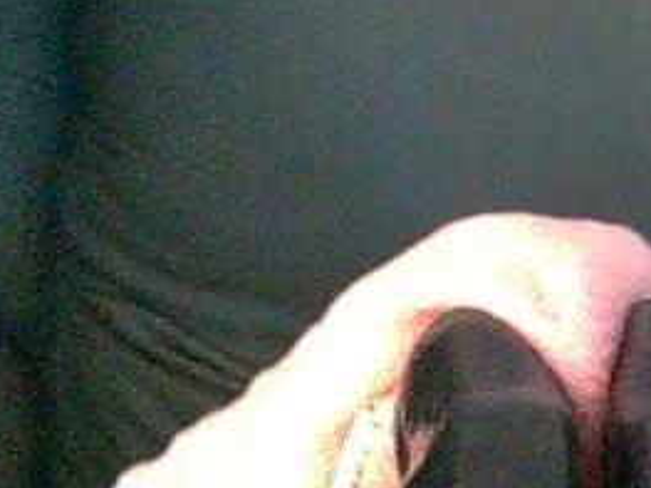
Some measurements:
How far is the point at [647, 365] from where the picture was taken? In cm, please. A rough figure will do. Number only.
8
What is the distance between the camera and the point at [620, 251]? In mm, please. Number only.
111
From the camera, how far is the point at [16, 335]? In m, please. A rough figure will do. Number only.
0.67
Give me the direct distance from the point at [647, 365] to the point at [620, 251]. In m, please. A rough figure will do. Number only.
0.03
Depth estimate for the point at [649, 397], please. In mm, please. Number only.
77
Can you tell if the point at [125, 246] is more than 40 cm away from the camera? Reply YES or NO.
YES.
